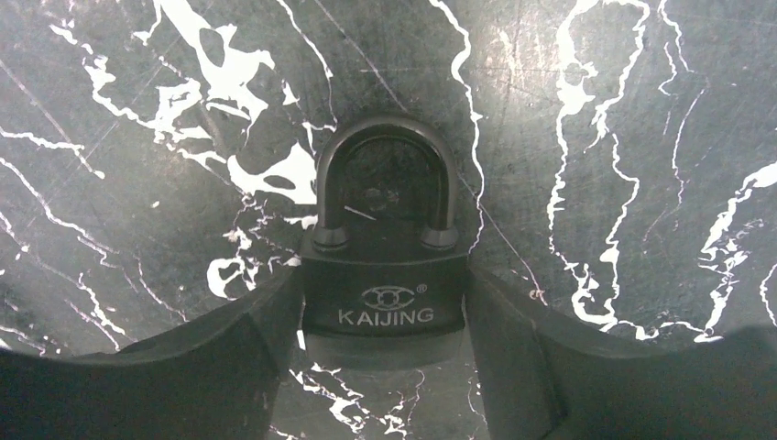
fingertip distance (the padlock):
3 centimeters
